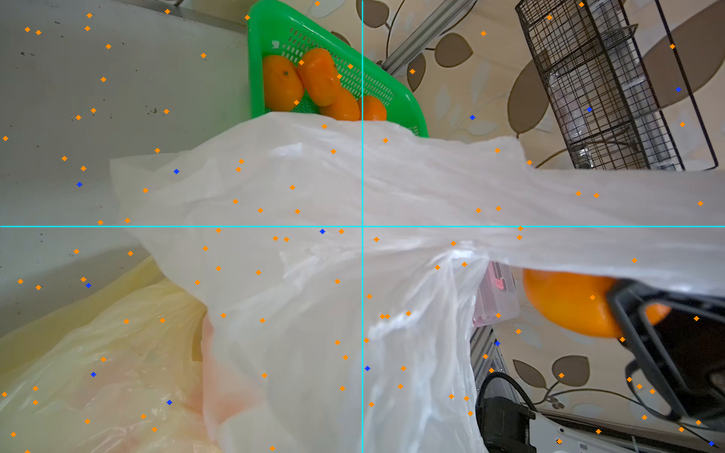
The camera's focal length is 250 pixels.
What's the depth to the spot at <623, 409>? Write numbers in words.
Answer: five hundred seventy-six millimetres
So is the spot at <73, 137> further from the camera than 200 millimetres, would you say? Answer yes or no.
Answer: yes
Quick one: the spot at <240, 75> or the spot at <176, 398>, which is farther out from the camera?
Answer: the spot at <240, 75>
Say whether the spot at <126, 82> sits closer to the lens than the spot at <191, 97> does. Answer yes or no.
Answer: yes
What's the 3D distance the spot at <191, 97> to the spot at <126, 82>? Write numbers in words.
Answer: sixty-three millimetres
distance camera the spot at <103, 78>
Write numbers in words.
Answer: two hundred seventy-five millimetres
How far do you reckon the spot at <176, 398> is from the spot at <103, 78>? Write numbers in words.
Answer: three hundred twenty-six millimetres
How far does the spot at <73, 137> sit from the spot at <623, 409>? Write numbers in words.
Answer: one thousand fifty-five millimetres
